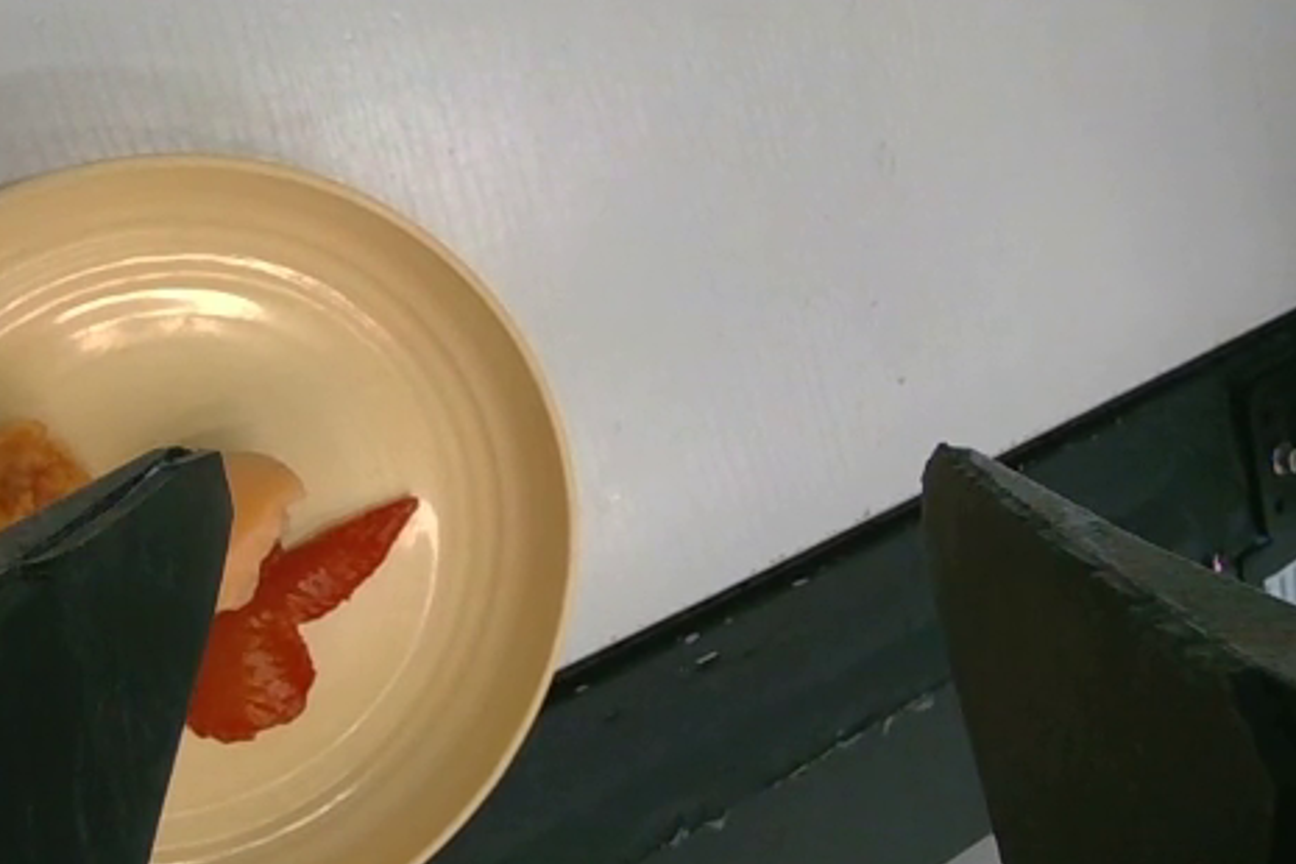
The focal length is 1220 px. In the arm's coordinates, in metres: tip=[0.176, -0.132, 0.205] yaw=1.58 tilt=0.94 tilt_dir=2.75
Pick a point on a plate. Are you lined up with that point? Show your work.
Plate: pixel (199, 302)
Going straight down, the gripper lands at: (248, 374)
Gap right in the picture ≈ -0.012 m
Gap up in the picture ≈ 0.018 m
Picture right, in the arm's axes = (cos(yaw), sin(yaw)) = (cos(1.58), sin(1.58)) = (-0.009, 1.000)
Picture up, in the arm's axes = (-sin(yaw), cos(yaw)) = (-1.000, -0.009)
Move = gap right * picture right + gap up * picture up = -0.012 * (-0.009, 1.000) + 0.018 * (-1.000, -0.009) = (-0.018, -0.012) m
New position = tip + move = (0.176, -0.132) + (-0.018, -0.012) = (0.158, -0.144) m
Distance to move = sqrt((-0.018)^2 + (-0.012)^2) = 0.022 m
Lined up (within 0.02 m)? 0.022 >= 0.02, so no
